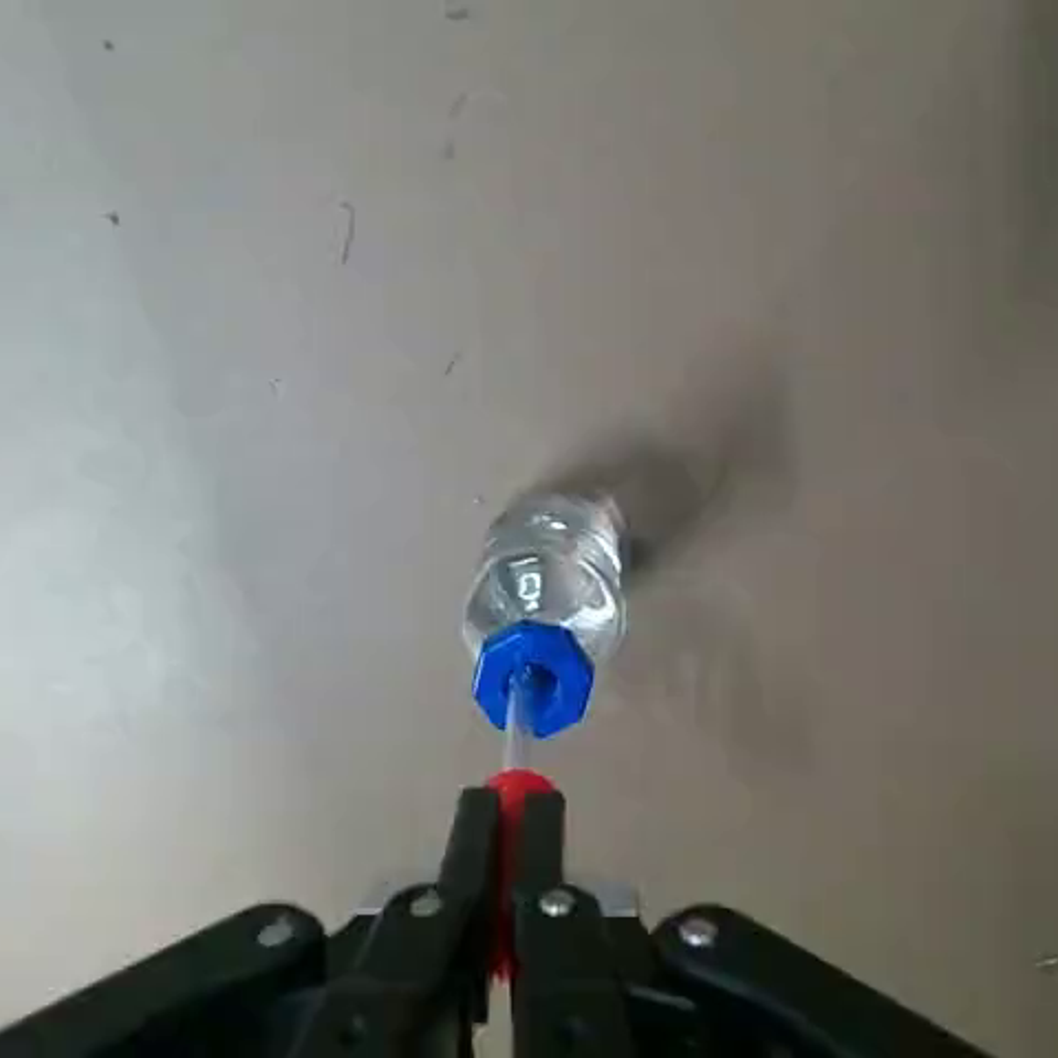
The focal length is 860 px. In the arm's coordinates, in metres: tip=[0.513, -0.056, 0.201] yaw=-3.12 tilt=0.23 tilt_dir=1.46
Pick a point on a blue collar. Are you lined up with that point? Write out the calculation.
Blue collar: at (527, 677)
Spot straight below the gripper: (551, 552)
Offset right in the picture ≈ -0.004 m
Offset up in the picture ≈ -0.018 m
Picture right, in the arm's axes = (cos(yaw), sin(yaw)) = (cos(-3.12), sin(-3.12)) = (-1.000, -0.022)
Picture up, in the arm's axes = (-sin(yaw), cos(yaw)) = (0.022, -1.000)
Move = offset right * picture right + offset up * picture up = -0.004 * (-1.000, -0.022) + (-0.018) * (0.022, -1.000) = (0.004, 0.018) m
Target = tip + move = (0.513, -0.056) + (0.004, 0.018) = (0.517, -0.038) m
Length of the move = sqrt(0.004^2 + 0.018^2) = 0.018 m
Lined up (within 0.02 m)? 0.018 < 0.02, so yes
